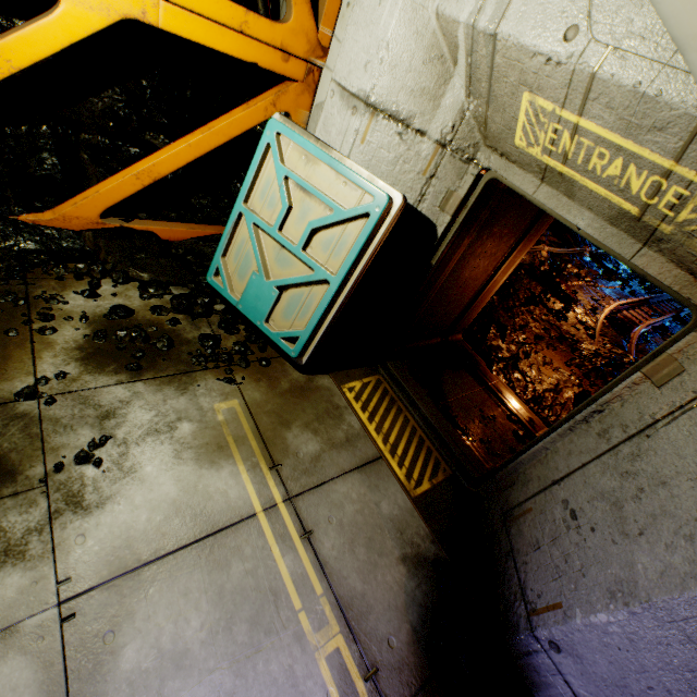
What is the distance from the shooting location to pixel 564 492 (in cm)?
264

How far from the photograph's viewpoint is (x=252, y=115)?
4.04 metres

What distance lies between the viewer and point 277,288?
368 centimetres

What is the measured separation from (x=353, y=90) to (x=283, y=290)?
6.38ft

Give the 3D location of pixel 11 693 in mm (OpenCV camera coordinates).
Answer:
(-1659, 1696, 1715)

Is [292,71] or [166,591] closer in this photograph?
[166,591]

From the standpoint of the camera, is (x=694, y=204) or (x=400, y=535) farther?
(x=400, y=535)

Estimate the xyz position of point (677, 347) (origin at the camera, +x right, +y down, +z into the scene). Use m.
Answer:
(2.08, 0.00, 2.20)

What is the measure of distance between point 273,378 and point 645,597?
323 centimetres

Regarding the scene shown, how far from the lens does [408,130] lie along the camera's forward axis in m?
3.08

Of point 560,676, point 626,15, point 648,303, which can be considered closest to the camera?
point 626,15

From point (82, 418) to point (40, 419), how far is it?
0.83ft

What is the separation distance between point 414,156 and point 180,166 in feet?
8.88

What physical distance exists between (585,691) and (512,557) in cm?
82

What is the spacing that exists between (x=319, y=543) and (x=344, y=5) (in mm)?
5240

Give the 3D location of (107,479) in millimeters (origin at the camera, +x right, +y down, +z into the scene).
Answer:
(-1730, 941, 2500)

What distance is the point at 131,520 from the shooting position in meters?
2.39

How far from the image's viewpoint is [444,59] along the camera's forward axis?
2.75m

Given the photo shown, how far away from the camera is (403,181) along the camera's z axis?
3.32 meters

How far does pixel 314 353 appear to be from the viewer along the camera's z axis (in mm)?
3834

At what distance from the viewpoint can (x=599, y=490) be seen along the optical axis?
2398 millimetres

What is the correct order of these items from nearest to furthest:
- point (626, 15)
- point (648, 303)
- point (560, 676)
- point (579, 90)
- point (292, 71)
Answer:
point (626, 15) < point (579, 90) < point (560, 676) < point (292, 71) < point (648, 303)
